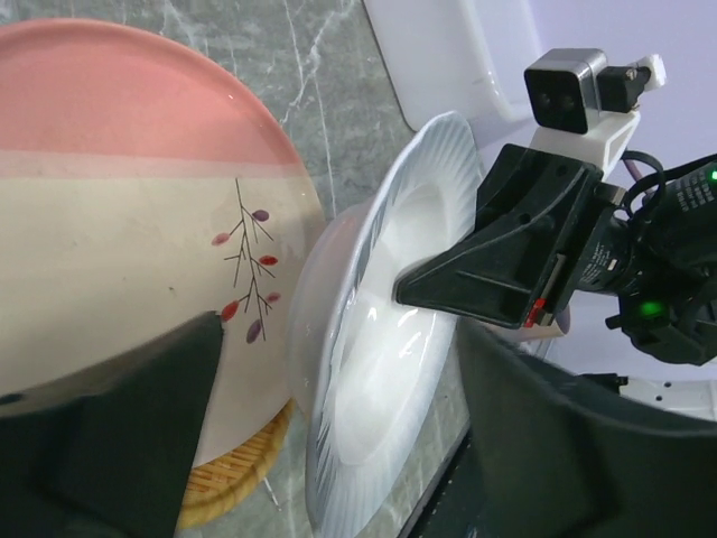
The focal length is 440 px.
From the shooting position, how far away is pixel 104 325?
18.4 cm

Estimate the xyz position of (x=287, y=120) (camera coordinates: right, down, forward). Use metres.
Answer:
(-0.060, -0.131, 0.378)

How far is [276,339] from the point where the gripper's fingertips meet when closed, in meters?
0.12

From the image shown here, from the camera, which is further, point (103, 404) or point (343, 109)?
point (343, 109)

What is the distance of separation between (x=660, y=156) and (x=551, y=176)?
551mm

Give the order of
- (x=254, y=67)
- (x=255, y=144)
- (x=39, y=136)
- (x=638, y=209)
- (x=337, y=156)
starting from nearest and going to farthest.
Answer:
(x=39, y=136) < (x=255, y=144) < (x=638, y=209) < (x=254, y=67) < (x=337, y=156)

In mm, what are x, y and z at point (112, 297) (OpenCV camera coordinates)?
(-105, 11, 188)

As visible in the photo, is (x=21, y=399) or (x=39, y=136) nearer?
(x=21, y=399)

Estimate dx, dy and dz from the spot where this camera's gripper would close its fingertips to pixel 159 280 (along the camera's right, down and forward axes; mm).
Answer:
(-87, -14, 56)

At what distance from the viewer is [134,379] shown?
0.298ft

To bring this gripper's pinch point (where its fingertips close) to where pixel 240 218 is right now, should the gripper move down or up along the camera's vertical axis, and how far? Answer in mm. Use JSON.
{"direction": "up", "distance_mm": 48}

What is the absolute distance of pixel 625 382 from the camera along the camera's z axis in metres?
0.49

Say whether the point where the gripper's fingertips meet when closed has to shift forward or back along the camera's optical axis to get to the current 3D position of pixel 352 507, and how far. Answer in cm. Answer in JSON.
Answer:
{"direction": "forward", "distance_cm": 2.8}

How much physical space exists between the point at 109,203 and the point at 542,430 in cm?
19.2

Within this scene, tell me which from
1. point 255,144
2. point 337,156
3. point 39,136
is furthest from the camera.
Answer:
point 337,156

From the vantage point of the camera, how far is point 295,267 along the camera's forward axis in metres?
0.28

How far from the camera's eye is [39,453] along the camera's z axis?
0.211ft

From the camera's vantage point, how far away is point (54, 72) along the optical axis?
181 millimetres

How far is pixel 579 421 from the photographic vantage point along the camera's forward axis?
6.7 centimetres

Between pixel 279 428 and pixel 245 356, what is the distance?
0.156ft

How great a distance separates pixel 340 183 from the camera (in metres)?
0.42

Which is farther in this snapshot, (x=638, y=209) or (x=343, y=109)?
(x=343, y=109)

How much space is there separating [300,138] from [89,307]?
25.3 centimetres

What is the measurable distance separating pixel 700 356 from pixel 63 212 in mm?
398

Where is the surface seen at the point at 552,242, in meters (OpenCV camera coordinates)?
(0.108, -0.016, 0.241)

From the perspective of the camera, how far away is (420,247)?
23.3cm

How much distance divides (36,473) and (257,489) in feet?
0.81
